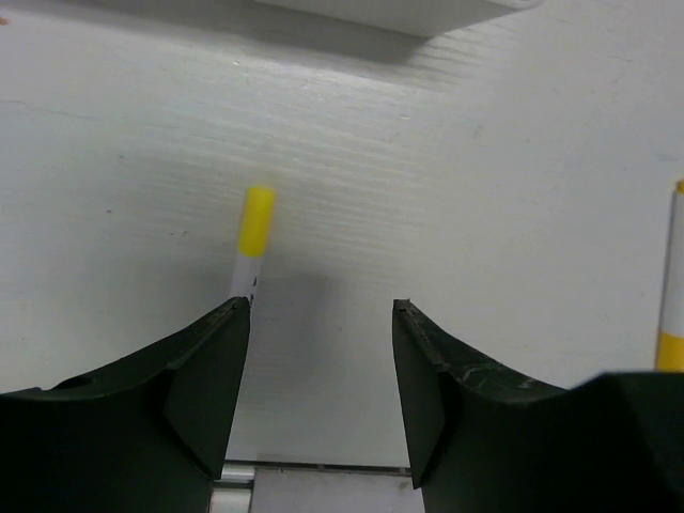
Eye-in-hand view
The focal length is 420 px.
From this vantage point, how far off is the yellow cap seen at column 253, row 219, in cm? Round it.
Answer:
19 centimeters.
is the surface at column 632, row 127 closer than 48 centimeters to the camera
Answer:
Yes.
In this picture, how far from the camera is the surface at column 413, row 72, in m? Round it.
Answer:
0.18 meters.
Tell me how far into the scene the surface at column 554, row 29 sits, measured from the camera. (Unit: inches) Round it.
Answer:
7 inches.
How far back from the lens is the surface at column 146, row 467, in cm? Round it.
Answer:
7 centimeters.
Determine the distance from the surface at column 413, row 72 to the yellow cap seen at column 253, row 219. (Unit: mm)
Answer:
97 millimeters.
